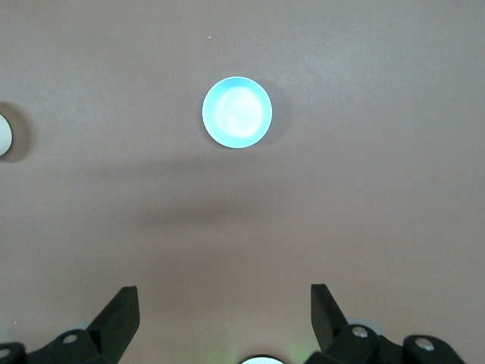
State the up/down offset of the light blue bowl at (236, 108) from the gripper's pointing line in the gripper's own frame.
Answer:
15.2 cm up relative to the gripper axis.
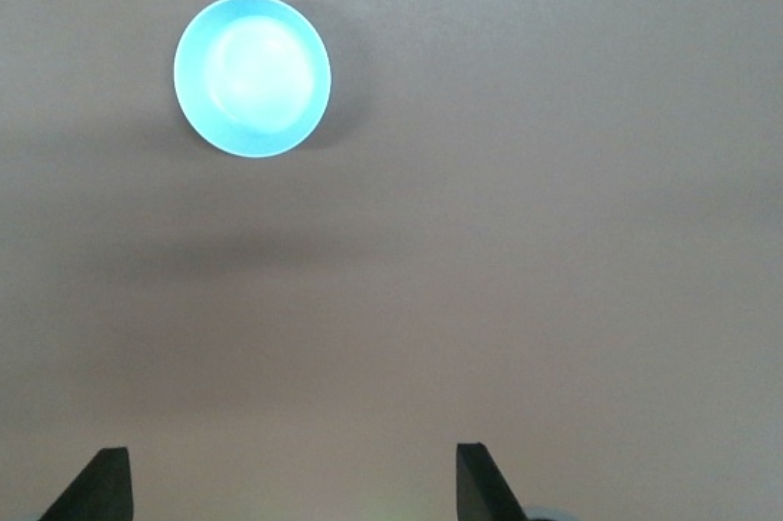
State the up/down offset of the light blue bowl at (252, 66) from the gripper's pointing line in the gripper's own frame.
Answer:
17.7 cm up relative to the gripper axis.
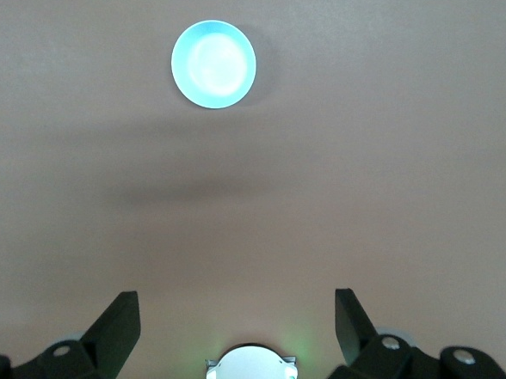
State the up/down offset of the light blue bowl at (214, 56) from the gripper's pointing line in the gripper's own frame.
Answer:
19.6 cm up relative to the gripper axis.
